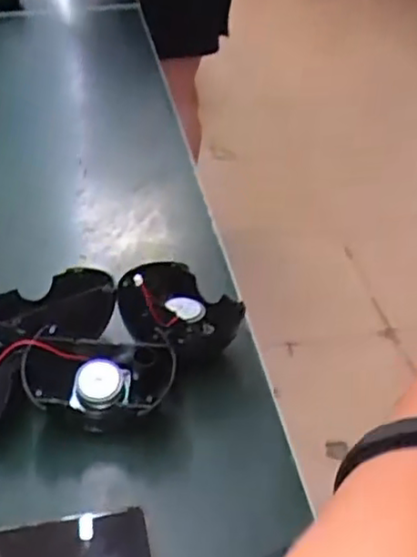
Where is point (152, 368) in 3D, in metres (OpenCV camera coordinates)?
(-0.051, 0.082, 0.597)

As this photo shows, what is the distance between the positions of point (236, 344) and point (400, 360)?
4.287 feet

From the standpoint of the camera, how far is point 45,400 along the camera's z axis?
56.2cm

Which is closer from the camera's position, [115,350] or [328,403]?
[115,350]

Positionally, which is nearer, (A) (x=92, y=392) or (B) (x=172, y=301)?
(A) (x=92, y=392)

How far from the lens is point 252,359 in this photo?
2.170 feet

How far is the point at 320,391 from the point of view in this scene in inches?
69.62

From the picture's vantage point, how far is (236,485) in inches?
23.12

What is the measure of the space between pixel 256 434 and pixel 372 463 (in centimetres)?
39.8

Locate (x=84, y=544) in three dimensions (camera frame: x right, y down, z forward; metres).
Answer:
(-0.099, 0.213, 0.514)

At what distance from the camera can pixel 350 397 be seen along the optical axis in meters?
1.799

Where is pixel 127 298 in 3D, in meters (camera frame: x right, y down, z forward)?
(-0.082, 0.021, 0.661)

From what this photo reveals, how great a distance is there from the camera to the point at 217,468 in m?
0.599

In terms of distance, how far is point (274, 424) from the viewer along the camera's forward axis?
63.5 cm

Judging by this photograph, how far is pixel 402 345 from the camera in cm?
175.6

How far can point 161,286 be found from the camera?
0.715m

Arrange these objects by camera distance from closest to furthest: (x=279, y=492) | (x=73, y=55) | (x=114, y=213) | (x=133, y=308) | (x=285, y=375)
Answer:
(x=279, y=492) < (x=133, y=308) < (x=114, y=213) < (x=285, y=375) < (x=73, y=55)

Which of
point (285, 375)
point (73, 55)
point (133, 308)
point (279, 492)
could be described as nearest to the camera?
point (279, 492)

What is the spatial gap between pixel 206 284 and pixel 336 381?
3.352ft

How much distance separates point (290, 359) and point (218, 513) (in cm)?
119.9

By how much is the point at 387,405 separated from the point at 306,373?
256 mm

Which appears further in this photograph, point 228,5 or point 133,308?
point 228,5

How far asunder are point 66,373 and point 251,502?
206 mm
